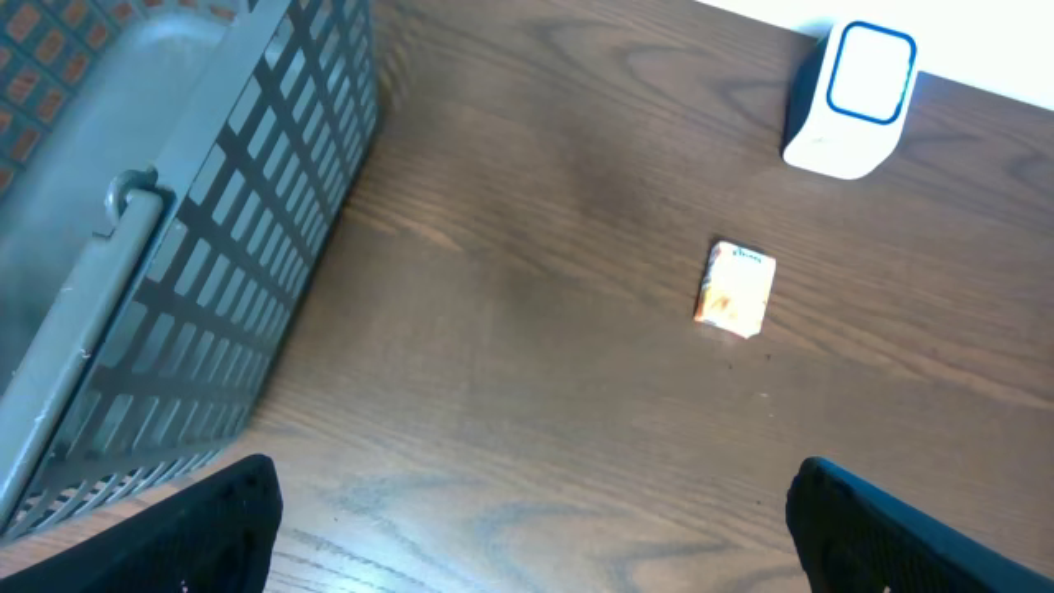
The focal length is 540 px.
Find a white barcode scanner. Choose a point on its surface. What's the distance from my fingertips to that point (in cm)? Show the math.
Where the fingertips would meet: at (524, 486), depth ≈ 9.5 cm
White barcode scanner: at (853, 83), depth ≈ 48.0 cm
Ahead = object depth - fingertip depth = 48.0 - 9.5 = 38.5 cm
Right of the fingertips ≈ 29.4 cm
Down from the fingertips ≈ -22.7 cm
Total distance = √(ahead² + right² + down²) = √(38.5² + 29.4² + (-22.7)²) = 53.5 cm
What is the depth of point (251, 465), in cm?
9.2
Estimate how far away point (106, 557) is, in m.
0.061
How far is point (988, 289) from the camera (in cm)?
52.6
